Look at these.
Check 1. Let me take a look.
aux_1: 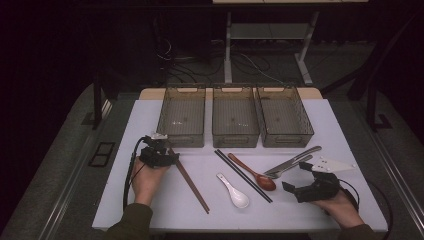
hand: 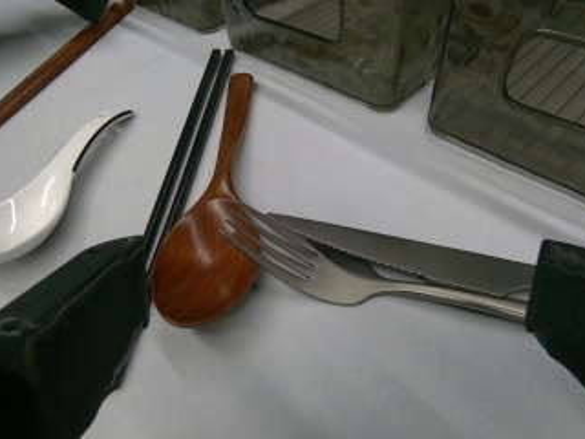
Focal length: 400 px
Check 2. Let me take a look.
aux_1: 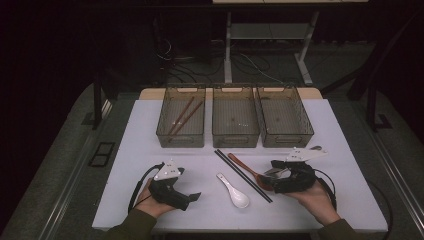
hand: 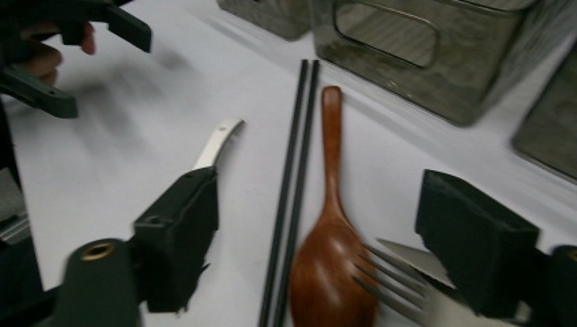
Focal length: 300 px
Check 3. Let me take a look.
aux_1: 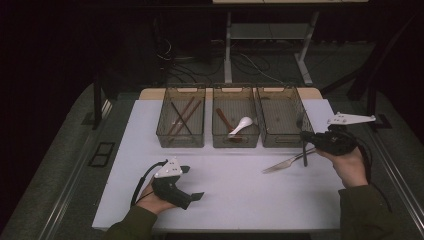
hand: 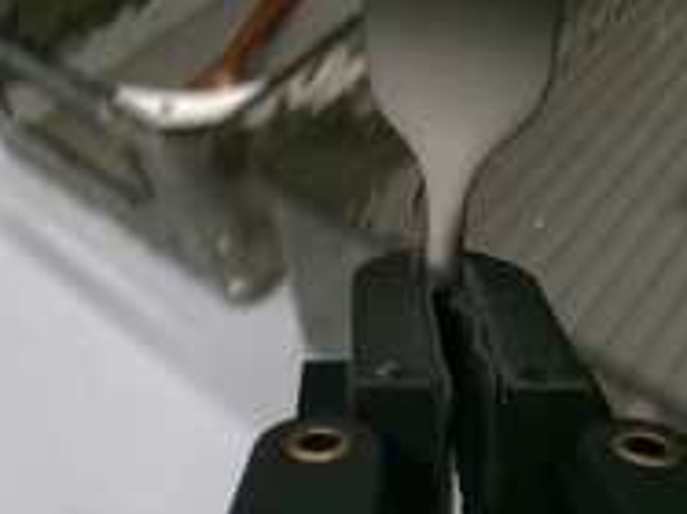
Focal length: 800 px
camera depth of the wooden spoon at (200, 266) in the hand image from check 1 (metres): 0.152
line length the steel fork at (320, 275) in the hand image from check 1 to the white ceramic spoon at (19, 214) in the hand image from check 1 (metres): 0.145
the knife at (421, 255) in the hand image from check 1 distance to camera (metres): 0.154
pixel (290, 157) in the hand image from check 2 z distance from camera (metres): 0.203
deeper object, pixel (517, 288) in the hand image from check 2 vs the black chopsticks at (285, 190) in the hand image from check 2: black chopsticks at (285, 190) in the hand image from check 2
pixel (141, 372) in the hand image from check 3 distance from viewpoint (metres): 0.259
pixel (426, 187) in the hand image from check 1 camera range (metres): 0.187
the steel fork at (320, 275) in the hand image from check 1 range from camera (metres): 0.157
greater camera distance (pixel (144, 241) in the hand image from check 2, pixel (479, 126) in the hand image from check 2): pixel (479, 126) in the hand image from check 2
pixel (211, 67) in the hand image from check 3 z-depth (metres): 0.338
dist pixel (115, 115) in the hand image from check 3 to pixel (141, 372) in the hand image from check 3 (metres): 0.083
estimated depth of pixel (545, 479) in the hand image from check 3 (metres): 0.074
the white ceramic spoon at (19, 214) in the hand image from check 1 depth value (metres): 0.187
